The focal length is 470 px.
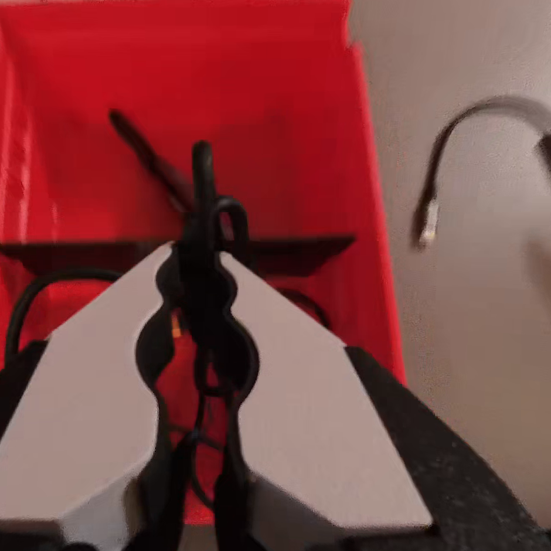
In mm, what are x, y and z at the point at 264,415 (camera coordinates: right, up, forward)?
(-3, -24, 79)

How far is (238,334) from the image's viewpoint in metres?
0.100

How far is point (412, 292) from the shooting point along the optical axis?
1.191 feet

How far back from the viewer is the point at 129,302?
102 mm

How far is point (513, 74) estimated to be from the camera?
1.429 feet

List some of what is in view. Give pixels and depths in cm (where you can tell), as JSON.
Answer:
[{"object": "tangled black usb-c cable", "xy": [203, 176]}, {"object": "black divider", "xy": [60, 250], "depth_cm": 24.2}, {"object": "red bin", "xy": [182, 54], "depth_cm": 31.3}]

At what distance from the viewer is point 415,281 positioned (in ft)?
1.201

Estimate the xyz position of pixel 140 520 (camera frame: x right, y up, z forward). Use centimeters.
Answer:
(-2.1, -3.8, 6.8)

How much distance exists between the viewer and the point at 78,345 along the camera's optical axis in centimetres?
8.8

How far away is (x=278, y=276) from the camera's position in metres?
0.336

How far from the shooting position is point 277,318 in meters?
0.104
